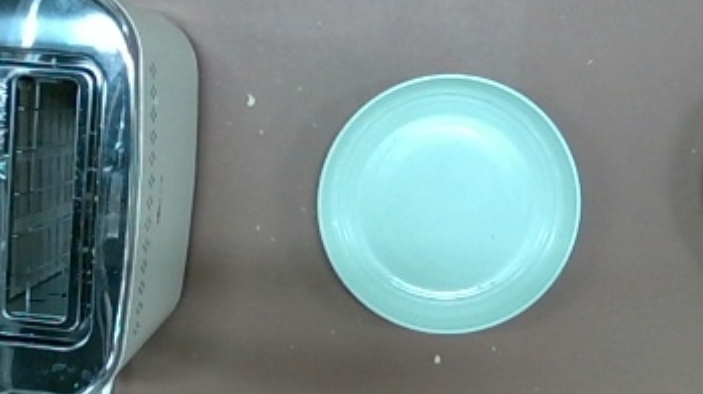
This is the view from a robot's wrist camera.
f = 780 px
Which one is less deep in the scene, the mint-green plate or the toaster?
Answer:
Looks like the toaster.
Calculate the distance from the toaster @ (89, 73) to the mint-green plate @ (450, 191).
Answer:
~29.5 centimetres
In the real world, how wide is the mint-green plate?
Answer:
19.8 centimetres
